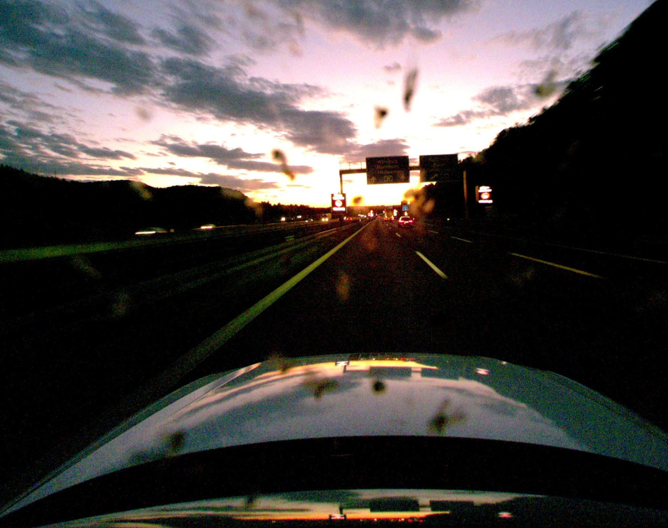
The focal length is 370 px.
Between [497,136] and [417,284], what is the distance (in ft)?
162

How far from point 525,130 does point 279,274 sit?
3951cm

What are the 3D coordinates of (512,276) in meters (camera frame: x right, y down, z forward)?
(4.38, 0.33, 8.73)

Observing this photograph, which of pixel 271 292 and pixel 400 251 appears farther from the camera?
pixel 400 251

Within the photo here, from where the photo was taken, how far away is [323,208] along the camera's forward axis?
42978 millimetres

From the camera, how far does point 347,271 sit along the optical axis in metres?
10.4

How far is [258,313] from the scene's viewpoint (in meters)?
6.22

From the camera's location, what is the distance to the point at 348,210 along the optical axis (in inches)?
1680

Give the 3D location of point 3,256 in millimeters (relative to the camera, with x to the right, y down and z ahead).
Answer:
(-16474, -477, 20397)

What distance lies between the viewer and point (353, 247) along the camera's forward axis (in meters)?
18.5

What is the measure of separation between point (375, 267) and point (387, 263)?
1.06 metres

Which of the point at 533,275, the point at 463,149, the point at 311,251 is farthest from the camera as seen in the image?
the point at 463,149

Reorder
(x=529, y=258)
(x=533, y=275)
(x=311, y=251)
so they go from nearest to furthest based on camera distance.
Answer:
(x=533, y=275)
(x=529, y=258)
(x=311, y=251)

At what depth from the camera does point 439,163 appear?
44131 mm

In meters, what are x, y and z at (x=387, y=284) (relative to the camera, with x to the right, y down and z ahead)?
(1.20, 0.46, 8.31)

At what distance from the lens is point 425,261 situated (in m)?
12.1

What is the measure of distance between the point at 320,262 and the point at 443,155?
122ft

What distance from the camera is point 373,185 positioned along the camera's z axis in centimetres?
4553

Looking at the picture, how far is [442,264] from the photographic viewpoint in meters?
11.3

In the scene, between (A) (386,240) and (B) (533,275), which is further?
(A) (386,240)

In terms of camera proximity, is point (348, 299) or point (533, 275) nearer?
point (348, 299)

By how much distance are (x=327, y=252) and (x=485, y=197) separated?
30802 mm

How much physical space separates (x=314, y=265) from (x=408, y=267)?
2.98 meters
